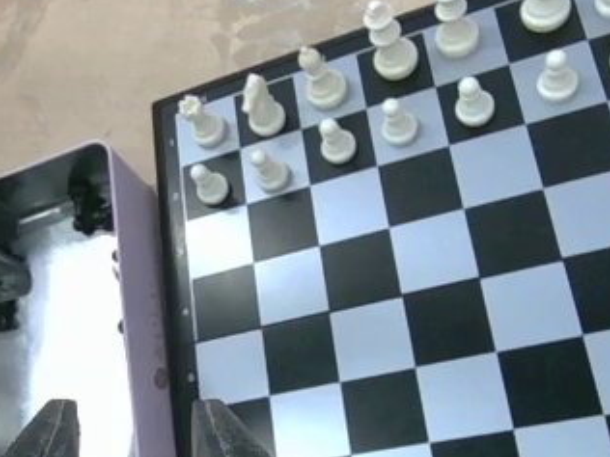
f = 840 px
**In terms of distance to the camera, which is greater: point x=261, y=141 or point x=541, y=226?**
point x=261, y=141

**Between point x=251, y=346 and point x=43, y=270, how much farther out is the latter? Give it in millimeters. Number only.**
69

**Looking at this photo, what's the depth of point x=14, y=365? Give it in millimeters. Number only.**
426

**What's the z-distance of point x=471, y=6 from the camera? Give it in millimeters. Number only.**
419

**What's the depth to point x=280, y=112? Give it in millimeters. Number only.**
418

